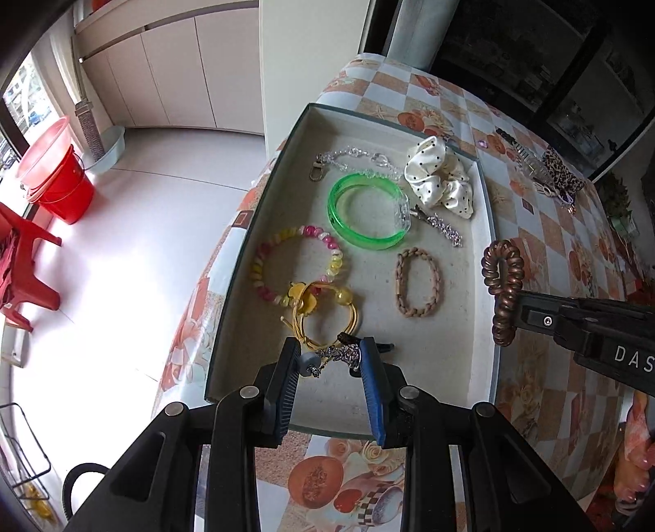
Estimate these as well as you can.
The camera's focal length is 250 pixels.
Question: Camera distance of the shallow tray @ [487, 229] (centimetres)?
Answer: 21.6

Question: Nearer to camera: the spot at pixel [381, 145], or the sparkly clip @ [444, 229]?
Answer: sparkly clip @ [444, 229]

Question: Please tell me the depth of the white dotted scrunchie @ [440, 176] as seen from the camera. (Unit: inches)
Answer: 9.1

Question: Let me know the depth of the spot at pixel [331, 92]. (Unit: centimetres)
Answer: 30.7

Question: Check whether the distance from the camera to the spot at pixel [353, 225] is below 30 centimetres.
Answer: yep

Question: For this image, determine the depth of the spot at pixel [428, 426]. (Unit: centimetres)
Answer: 6.2

